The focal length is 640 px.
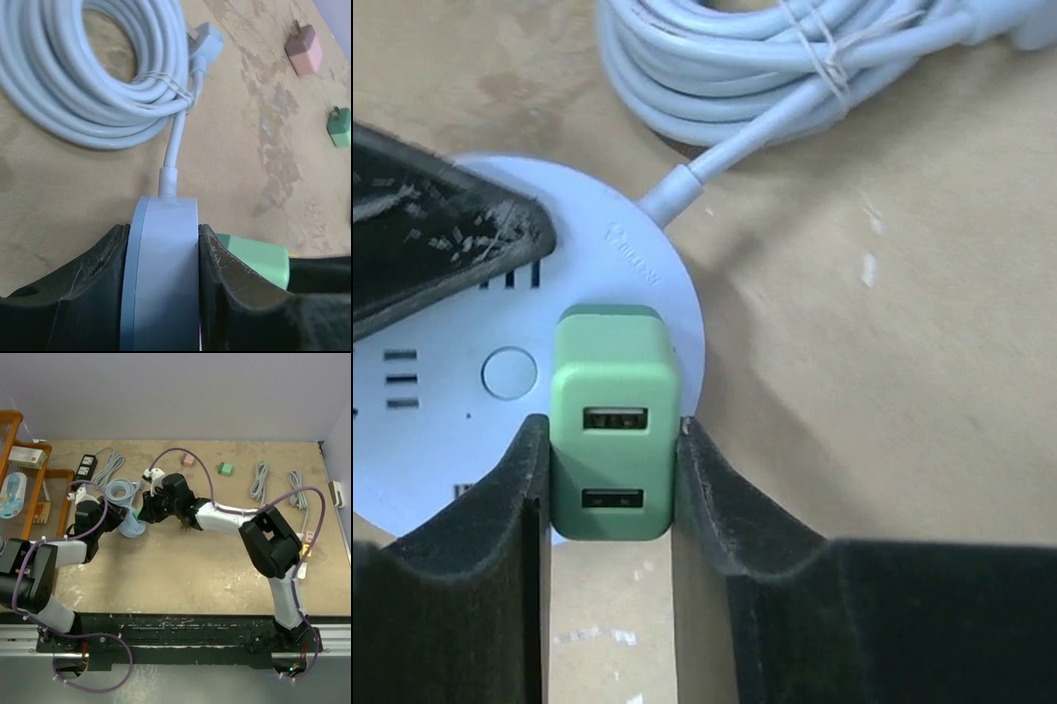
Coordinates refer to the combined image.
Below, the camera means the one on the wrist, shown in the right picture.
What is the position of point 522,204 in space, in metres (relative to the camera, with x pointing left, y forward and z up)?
(0.041, 0.139, 0.033)

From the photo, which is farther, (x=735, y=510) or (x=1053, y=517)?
(x=1053, y=517)

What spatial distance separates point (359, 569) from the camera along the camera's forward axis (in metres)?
0.04

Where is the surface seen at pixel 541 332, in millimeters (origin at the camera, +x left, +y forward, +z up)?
(41, 154, 5)

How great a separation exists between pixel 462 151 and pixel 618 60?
0.08 metres

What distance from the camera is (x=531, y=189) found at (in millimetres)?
150

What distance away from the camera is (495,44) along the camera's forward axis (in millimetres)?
242

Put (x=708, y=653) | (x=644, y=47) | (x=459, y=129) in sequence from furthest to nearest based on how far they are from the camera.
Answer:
(x=459, y=129), (x=644, y=47), (x=708, y=653)

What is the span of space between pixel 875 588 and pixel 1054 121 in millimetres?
197

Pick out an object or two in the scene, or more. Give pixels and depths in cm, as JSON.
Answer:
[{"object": "green USB plug", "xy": [614, 418], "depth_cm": 12.1}, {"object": "round pale-blue socket", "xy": [413, 427], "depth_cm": 14.9}]

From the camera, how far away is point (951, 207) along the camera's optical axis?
197mm

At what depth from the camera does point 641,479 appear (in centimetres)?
12.3

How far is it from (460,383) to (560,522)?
0.160 feet

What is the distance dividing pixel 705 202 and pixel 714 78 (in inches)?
1.75

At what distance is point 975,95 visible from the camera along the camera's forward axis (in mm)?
199

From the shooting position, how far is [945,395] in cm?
19.2

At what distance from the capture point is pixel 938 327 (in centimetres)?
19.4

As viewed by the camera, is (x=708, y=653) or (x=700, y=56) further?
(x=700, y=56)
